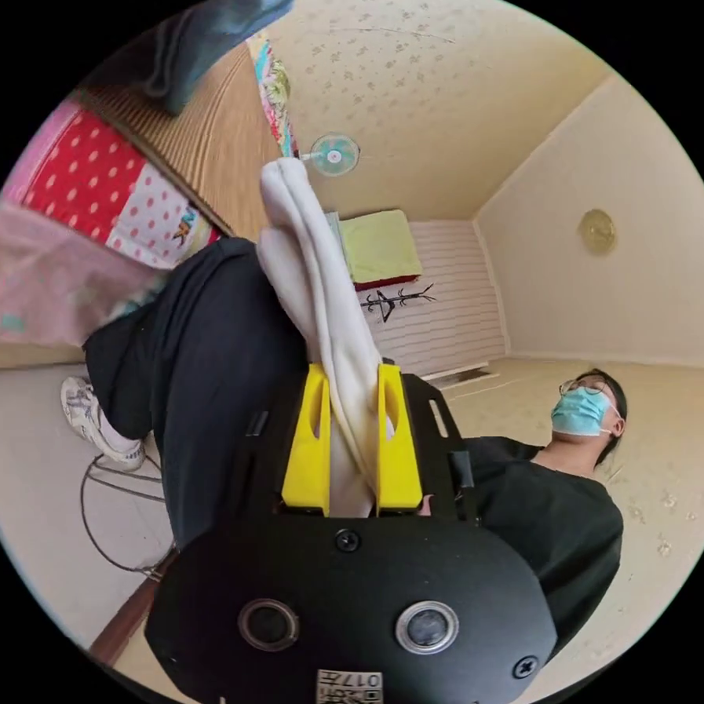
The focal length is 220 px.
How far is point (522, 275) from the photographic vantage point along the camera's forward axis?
2888 millimetres

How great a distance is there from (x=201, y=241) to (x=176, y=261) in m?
0.06

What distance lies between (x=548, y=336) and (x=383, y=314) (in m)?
2.75

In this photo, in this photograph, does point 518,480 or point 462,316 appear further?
point 462,316

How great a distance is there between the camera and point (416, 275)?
3453mm

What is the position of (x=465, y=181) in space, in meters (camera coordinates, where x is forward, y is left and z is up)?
(2.549, -1.687, 2.635)

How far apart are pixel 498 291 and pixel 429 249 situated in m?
1.55

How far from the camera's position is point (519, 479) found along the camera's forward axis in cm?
33.5

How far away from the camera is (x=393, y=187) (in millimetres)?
2725

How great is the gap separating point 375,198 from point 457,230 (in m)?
1.78

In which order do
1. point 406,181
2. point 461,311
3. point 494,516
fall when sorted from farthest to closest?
point 461,311 → point 406,181 → point 494,516

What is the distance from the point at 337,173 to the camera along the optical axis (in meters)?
1.95

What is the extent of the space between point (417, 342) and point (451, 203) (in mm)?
2551

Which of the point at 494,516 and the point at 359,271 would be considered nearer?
the point at 494,516

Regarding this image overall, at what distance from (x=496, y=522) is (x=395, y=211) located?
13.241ft

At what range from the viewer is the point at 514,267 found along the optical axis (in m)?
3.01

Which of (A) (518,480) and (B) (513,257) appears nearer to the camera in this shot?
(A) (518,480)

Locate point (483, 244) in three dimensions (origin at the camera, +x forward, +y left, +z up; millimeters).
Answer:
(3603, -2532, 2142)

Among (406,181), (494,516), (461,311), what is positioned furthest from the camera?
(461,311)

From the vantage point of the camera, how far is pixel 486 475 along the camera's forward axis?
1.268ft

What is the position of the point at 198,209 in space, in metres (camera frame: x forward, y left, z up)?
(0.276, 0.257, 0.243)

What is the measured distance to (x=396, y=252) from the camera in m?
3.33

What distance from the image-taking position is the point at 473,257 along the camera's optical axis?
366.2cm
